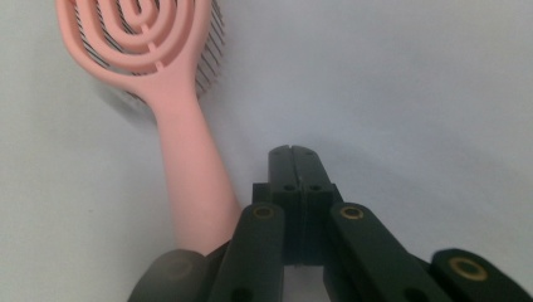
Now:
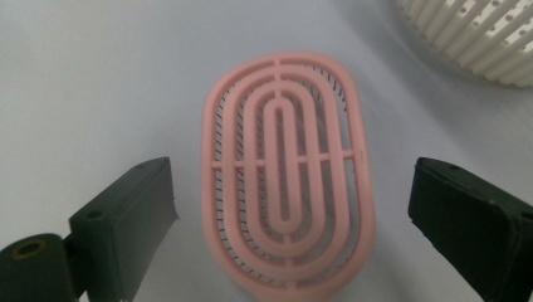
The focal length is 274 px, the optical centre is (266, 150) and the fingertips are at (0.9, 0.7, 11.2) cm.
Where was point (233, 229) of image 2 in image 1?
[96, 39]
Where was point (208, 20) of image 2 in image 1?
out of view
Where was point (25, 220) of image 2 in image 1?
out of view
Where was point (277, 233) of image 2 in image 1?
[135, 27]
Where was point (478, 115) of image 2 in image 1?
out of view
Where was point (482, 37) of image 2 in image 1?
out of view
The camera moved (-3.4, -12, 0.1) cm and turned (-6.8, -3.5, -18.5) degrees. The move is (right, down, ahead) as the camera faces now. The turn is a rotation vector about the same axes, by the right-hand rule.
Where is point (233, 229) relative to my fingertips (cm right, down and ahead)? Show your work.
Match in image 1: (96, 39)
Lens distortion: small
Without the rotation = (96, 39) rotated by (6.8, 3.5, 18.5) degrees = (158, -45)
Shift in y = -45 - 229 = -274 px
Pixels from centre = -45 - 150 = -195 px
Depth = (focal length * move down - pixels from centre * move ahead) / shift = (274 * (-12) - (-195) * 0.1) / (-274) = (-3288 - (-19.5)) / (-274) = -3268.5 / (-274) = 11.9 cm
Right of the camera = (x - centre x) * depth / focal length = (233 - 266) * 11.9 / 274 = -1.4 cm
Down from the camera = (y - centre y) * depth / focal length = (229 - 150) * 11.9 / 274 = 3.4 cm
From the fingertips = (right, down, depth) - fingertips = (-1.4, 3.4, 11.9) - (0.9, 0.7, 11.2) = (-2.3, 2.7, 0.7) cm
If I closed now, would that point be between the fingertips? no
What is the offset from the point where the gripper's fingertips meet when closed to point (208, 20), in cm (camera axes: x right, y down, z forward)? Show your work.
Match in image 1: out of view, so can't triangulate
Depth: about 18.4 cm
Right of the camera = (x - centre x) * depth / focal length = (208 - 266) * 18.4 / 274 = -3.9 cm
Down from the camera = (y - centre y) * depth / focal length = (20 - 150) * 18.4 / 274 = -8.7 cm
From the fingertips = (right, down, depth) - fingertips = (-3.9, -8.7, 18.4) - (0.9, 0.7, 11.2) = (-4.8, -9.4, 7.2) cm
If I closed now, would that point be between the fingertips? no
